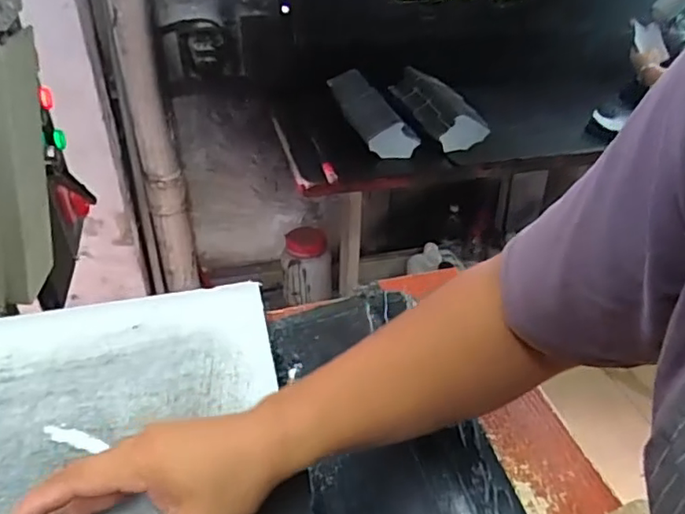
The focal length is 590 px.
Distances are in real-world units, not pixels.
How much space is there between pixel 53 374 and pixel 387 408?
0.28 metres

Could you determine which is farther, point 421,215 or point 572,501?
point 421,215

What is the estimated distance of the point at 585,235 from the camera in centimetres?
32.0

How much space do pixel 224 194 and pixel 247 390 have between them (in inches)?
63.23

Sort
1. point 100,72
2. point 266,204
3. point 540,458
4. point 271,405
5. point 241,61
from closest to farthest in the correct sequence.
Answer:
1. point 271,405
2. point 540,458
3. point 100,72
4. point 241,61
5. point 266,204

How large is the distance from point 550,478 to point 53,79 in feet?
4.84

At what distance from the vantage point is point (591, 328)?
0.34 m

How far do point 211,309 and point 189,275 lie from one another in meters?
1.49

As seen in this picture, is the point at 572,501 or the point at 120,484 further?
the point at 572,501

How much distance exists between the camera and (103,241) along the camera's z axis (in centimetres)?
176.7

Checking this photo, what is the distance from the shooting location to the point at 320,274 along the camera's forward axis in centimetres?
211.6

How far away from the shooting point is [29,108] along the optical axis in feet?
2.08

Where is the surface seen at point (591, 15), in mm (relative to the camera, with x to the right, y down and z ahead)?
(784, -759, 1824)

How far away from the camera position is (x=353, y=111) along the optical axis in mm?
1527

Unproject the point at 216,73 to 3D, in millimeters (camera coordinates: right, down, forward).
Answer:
(-372, -543, 1763)

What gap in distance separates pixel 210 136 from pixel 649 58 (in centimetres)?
127.0

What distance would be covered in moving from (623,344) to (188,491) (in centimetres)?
26.4

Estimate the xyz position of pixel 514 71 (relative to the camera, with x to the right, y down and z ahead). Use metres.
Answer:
(0.570, -0.614, 1.928)

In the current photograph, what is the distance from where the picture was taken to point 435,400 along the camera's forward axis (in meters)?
0.39

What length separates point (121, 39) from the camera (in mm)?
1516

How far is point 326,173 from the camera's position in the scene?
1.38m

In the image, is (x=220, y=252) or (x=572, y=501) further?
(x=220, y=252)

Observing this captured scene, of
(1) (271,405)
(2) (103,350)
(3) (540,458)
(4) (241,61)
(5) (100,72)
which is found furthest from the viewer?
(4) (241,61)
